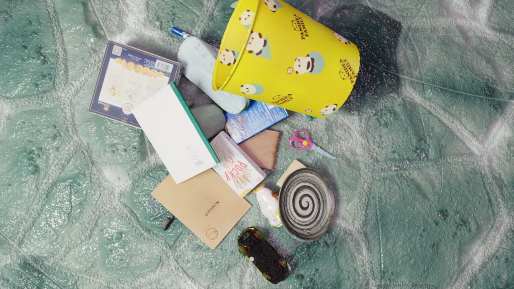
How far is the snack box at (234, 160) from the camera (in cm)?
91.6
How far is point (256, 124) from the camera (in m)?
0.907
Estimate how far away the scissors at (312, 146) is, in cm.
96.6
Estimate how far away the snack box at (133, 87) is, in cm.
90.1
